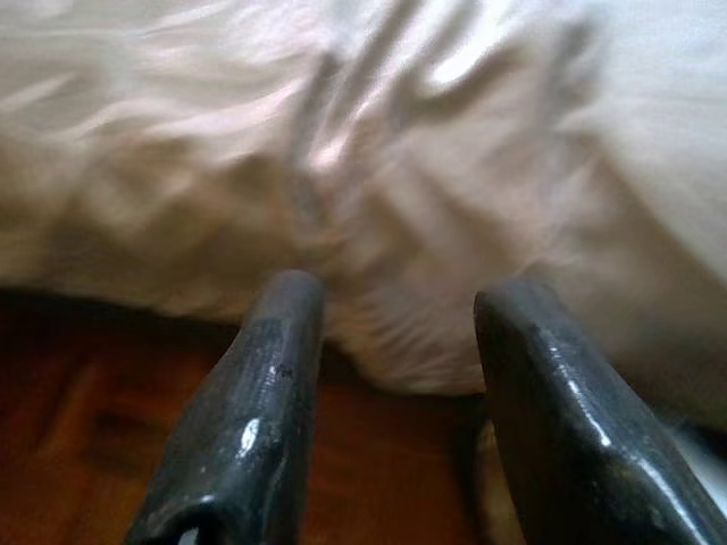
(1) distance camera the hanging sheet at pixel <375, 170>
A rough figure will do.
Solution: The depth is 23cm.
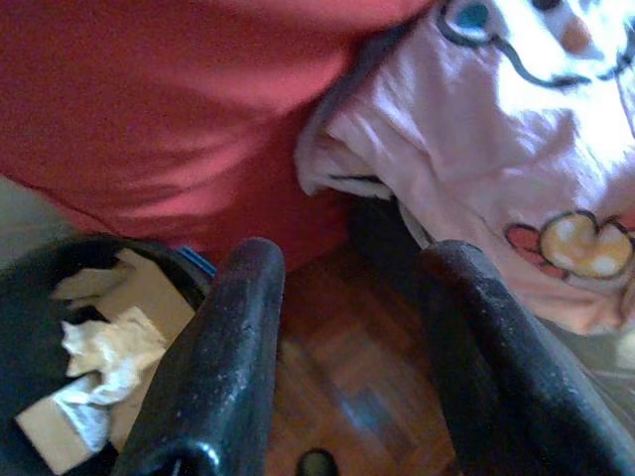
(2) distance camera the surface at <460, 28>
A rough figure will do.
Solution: The depth is 34cm.
